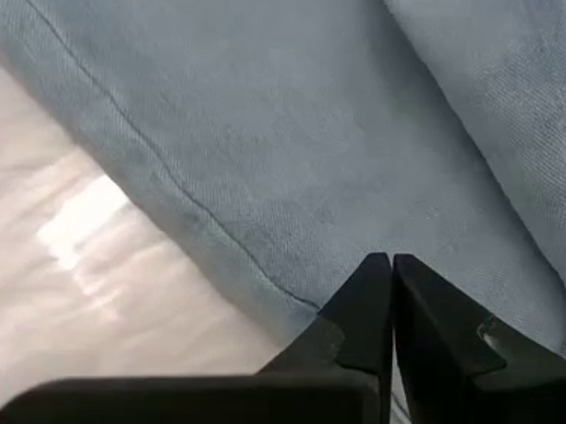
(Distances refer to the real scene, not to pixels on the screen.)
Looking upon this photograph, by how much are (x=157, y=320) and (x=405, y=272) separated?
88mm

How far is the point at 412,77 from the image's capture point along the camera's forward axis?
0.572ft

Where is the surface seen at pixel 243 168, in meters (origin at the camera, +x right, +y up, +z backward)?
(-0.012, 0.014, -0.158)

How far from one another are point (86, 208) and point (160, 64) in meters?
0.050

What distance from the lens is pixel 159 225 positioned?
0.517ft

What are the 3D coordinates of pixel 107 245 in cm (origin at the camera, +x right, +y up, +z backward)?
(-5.1, -1.0, -15.4)

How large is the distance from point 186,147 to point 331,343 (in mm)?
105

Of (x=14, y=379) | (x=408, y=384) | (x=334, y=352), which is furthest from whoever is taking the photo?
(x=14, y=379)

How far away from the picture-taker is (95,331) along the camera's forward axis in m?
0.148

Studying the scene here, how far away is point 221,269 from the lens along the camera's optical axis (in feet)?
0.514

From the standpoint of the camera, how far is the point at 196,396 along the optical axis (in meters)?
0.037

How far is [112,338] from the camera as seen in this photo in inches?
5.85

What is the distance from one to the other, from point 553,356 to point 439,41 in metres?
0.119

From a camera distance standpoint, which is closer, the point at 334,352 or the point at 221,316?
the point at 334,352

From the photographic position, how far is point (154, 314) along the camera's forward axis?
15.3 cm

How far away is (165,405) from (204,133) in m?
0.128

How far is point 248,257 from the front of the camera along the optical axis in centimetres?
15.5

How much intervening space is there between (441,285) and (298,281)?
0.245 feet

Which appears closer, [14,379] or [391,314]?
[391,314]

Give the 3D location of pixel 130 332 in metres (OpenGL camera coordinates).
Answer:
(-0.044, -0.035, -0.150)

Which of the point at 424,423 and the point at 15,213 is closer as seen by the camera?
the point at 424,423

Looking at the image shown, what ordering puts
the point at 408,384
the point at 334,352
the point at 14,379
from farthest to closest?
the point at 14,379, the point at 408,384, the point at 334,352

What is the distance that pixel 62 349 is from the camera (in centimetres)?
14.5
